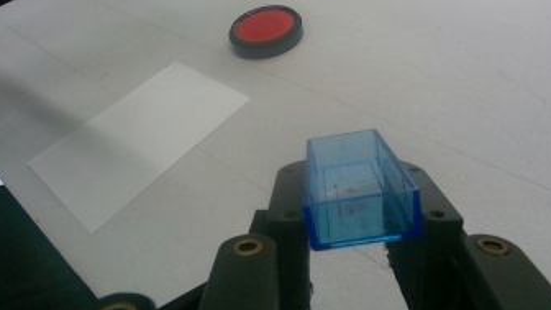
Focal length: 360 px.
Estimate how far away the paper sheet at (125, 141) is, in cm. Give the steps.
Physical span ≈ 14.6 cm
Opposite edges: (59, 199), (202, 76)
Span in the image = √((202 − 59)² + (199 − 76)²) = 189 px
Depth = focal length × physical span / span in the image = 360 × 14.6 / 189 = 27.8 cm
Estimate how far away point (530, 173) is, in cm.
21.0
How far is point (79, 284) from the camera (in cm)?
21.0
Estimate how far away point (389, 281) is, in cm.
18.3
